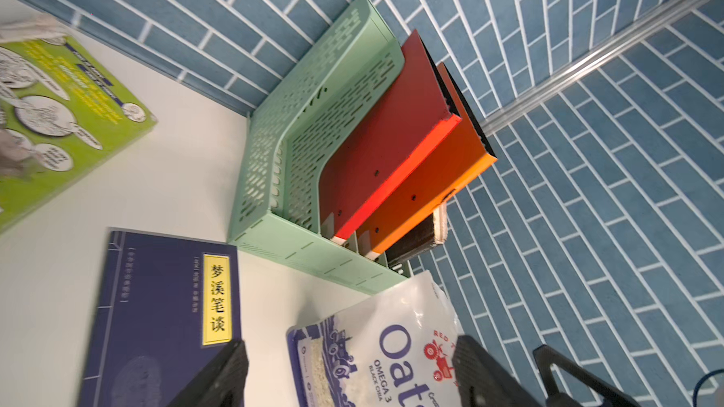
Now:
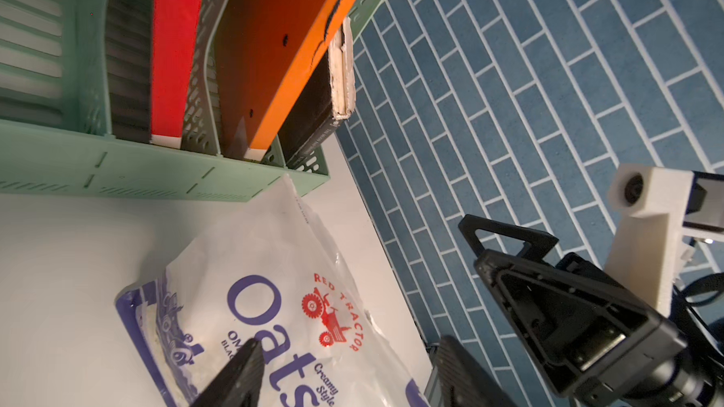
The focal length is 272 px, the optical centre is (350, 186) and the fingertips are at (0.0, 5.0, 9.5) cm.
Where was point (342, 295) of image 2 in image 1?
[453, 344]
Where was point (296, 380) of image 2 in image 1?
[416, 401]
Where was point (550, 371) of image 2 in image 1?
out of view
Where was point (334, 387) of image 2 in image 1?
out of view
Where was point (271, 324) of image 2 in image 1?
[402, 360]
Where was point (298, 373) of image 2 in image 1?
[417, 397]
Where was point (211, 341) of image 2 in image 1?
[363, 364]
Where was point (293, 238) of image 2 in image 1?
[424, 307]
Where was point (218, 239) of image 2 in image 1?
[384, 299]
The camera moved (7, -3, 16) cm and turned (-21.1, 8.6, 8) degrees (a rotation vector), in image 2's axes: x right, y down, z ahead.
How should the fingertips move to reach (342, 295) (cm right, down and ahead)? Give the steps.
Same point in image 1: (453, 344)
Lens distortion: small, but non-square pixels can throw off triangulation
Estimated depth ≈ 14.5 cm
Right of the camera ≈ -0.4 cm
Down from the camera ≈ 5.4 cm
From the fingertips = (right, down, depth) - fingertips = (-0.4, 5.4, 14.5) - (0.0, 5.0, 9.5) = (-0.4, 0.4, 5.0) cm
Would the fingertips close on that exact spot? no
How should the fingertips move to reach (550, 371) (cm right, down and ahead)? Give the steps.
Same point in image 1: out of view, so can't triangulate
Estimated depth ≈ 15.3 cm
Right of the camera ≈ 11.4 cm
Down from the camera ≈ 9.7 cm
From the fingertips = (right, down, depth) - fingertips = (11.4, 9.7, 15.3) - (0.0, 5.0, 9.5) = (11.4, 4.7, 5.8) cm
Would the fingertips close on that exact spot? no
